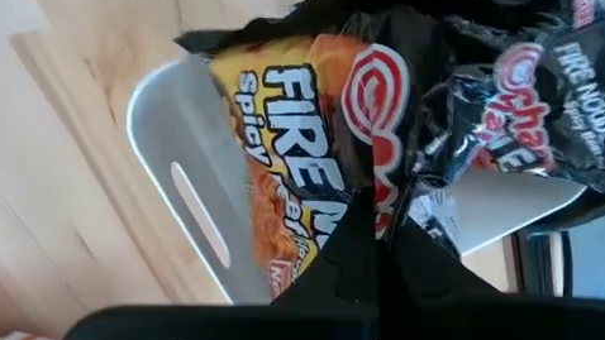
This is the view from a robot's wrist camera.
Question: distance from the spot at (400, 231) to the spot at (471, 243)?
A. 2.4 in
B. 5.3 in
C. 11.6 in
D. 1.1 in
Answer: B

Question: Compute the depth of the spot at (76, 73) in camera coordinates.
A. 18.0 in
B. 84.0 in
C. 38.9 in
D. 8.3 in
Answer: D

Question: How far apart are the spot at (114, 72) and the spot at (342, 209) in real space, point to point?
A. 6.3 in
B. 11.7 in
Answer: A

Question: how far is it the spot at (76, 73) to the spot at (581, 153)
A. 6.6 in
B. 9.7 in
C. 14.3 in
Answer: B

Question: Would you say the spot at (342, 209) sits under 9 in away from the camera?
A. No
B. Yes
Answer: B

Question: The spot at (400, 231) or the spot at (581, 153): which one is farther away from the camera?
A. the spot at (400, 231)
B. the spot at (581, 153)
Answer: B

